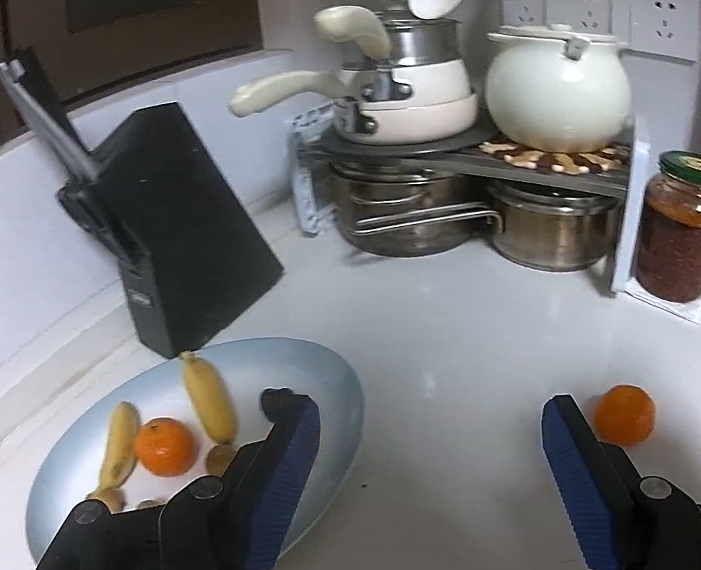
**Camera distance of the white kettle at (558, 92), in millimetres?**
352 millimetres

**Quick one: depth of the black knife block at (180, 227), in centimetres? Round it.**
38 centimetres

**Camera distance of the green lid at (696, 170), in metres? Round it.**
0.31 metres

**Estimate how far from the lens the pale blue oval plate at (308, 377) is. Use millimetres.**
360 millimetres

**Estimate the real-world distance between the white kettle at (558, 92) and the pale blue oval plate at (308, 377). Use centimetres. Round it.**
34 centimetres

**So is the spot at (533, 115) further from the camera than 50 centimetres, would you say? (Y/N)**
N

